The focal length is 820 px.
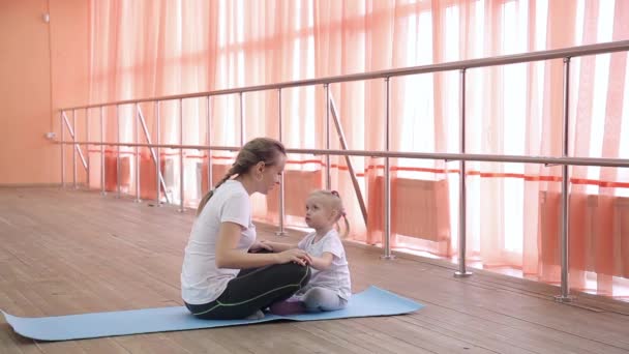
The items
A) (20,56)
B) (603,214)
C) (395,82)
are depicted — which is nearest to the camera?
(603,214)

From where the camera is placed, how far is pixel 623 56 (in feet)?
9.73

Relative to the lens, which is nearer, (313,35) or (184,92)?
(313,35)

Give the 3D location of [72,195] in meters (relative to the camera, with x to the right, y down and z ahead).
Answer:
(-2.31, 0.17, 7.82)

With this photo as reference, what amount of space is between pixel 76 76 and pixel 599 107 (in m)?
7.76

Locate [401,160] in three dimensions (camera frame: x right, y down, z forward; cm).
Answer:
(45, -8, 421)

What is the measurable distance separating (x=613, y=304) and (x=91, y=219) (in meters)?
3.77

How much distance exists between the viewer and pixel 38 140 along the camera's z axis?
9555 millimetres

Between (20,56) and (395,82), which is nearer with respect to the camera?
(395,82)

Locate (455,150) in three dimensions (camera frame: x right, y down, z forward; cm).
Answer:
(68, -13, 393)

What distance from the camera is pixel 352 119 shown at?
15.1 ft

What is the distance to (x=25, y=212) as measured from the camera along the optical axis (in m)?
6.07

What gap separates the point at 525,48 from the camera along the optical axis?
3521mm

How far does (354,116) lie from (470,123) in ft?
3.15

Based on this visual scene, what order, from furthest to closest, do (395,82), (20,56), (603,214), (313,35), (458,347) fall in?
1. (20,56)
2. (313,35)
3. (395,82)
4. (603,214)
5. (458,347)

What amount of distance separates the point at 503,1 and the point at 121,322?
2193 millimetres

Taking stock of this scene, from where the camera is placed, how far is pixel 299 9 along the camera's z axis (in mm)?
5379

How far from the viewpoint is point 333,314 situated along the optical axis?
2.53 meters

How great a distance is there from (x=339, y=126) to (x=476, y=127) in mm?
682

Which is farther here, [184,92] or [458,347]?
[184,92]

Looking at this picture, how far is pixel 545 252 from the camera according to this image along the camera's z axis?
3.20 metres

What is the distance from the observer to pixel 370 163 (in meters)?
4.38

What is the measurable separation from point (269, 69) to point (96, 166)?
4.03 meters
